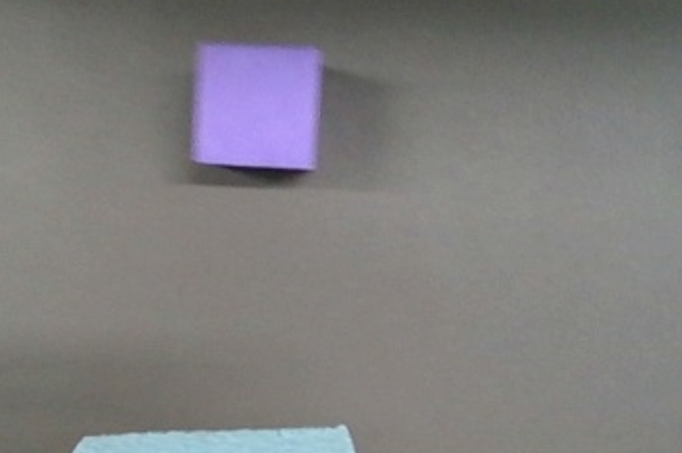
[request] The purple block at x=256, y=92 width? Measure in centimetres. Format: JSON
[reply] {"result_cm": 6.3}
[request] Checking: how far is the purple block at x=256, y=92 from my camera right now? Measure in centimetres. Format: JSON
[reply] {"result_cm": 40.2}
